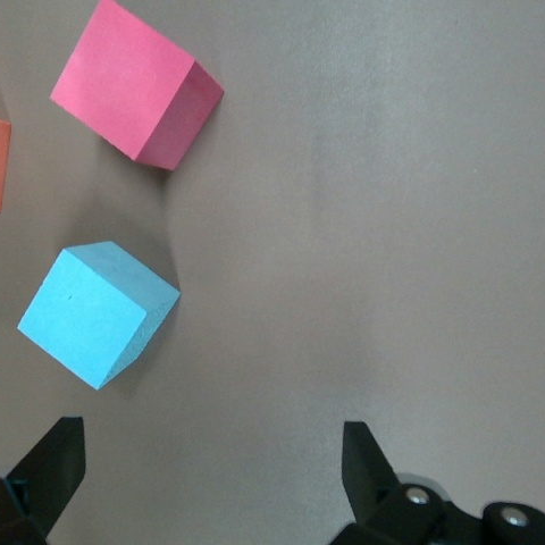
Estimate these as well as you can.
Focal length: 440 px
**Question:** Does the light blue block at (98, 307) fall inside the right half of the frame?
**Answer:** no

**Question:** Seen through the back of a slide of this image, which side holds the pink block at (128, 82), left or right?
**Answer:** right

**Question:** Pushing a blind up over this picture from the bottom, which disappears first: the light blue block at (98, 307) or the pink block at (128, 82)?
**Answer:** the light blue block

